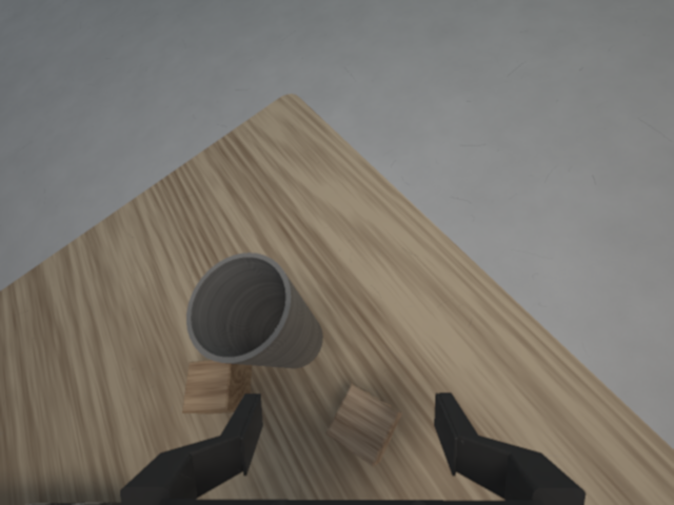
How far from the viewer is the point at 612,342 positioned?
0.774ft

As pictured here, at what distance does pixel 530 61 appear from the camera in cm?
35.8

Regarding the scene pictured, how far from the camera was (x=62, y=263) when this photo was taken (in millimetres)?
397

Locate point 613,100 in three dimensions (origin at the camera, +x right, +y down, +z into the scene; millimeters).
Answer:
(251, -138, 315)

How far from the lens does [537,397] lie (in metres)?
0.233

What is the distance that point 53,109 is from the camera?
55.1 cm

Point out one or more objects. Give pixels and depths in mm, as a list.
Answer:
- cup (252,315): 264 mm
- cube (215,386): 252 mm

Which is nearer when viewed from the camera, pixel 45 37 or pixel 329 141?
pixel 329 141

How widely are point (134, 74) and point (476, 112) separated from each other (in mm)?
510

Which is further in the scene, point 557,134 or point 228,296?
point 557,134

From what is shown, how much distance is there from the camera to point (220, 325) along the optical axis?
0.759ft

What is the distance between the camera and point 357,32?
0.448 meters

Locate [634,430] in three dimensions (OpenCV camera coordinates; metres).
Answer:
(0.183, 0.110, 0.213)

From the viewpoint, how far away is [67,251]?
1.322 feet

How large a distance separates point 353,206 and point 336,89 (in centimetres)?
16.8

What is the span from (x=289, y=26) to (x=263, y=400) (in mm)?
487

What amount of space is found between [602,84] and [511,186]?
0.461 feet

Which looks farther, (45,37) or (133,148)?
(45,37)
